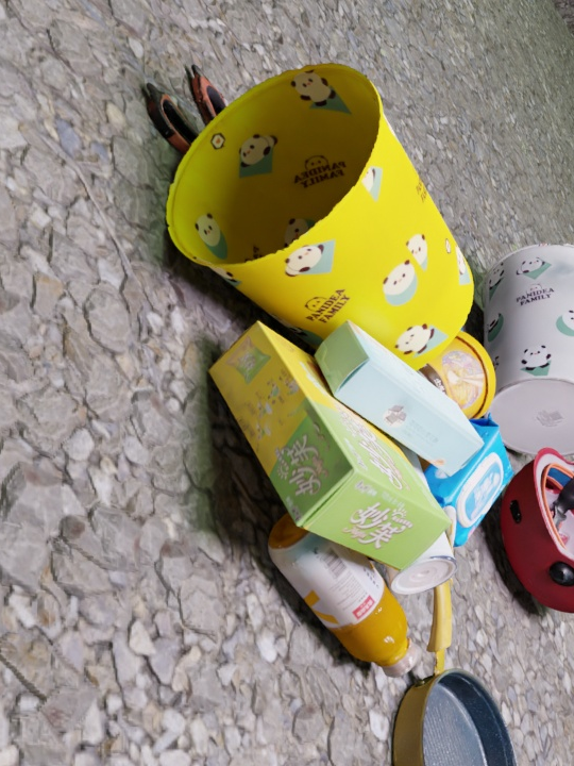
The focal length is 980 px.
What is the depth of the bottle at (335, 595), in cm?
89.3
